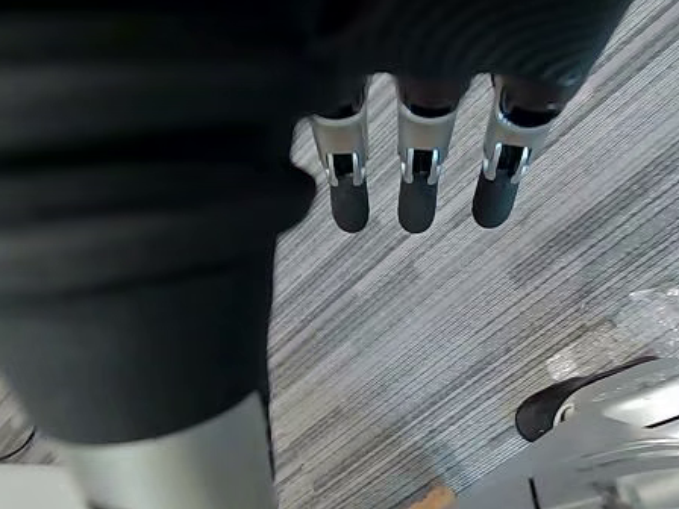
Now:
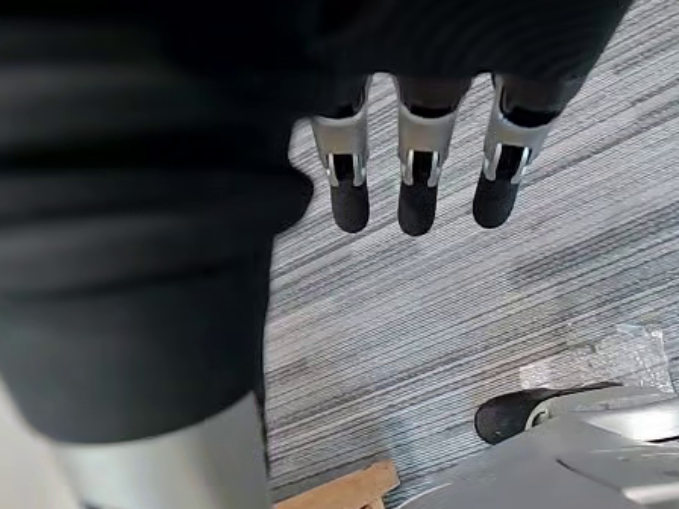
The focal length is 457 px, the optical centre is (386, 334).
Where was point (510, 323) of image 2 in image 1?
[524, 320]
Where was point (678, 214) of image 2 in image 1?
[659, 170]
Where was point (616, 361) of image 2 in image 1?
[639, 329]
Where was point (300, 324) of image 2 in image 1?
[326, 375]
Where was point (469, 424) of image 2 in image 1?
[511, 430]
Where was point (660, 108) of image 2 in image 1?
[610, 74]
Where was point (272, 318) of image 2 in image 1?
[298, 376]
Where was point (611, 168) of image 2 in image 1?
[580, 145]
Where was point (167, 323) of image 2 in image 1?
on the gripper
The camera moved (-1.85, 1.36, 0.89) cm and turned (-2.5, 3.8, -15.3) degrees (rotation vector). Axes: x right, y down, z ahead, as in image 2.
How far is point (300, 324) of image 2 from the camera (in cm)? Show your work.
Match in image 1: (326, 375)
Lens distortion: small
With the camera's turn undone = (326, 375) rotated by (2.5, -3.8, 15.3) degrees = (289, 334)
Disparity in x = 289 - 300 = -11 px
Pixels from centre = 289 - 386 = -97 px
Depth = (focal length * move right - pixels from centre * move ahead) / disparity = (457 * (-1.85) - (-97) * 0.89) / (-11) = (-845.45 - (-86.33)) / (-11) = -759.12 / (-11) = 69.0 cm
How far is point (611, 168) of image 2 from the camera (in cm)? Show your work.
Match in image 1: (580, 145)
Lens distortion: small
With the camera's turn undone = (580, 145) rotated by (2.5, -3.8, 15.3) degrees = (593, 181)
Disparity in x = 593 - 611 = -18 px
Pixels from centre = 593 - 386 = 207 px
Depth = (focal length * move right - pixels from centre * move ahead) / disparity = (457 * (-1.85) - 207 * 0.89) / (-18) = (-845.45 - 184.23) / (-18) = -1029.68 / (-18) = 57.2 cm
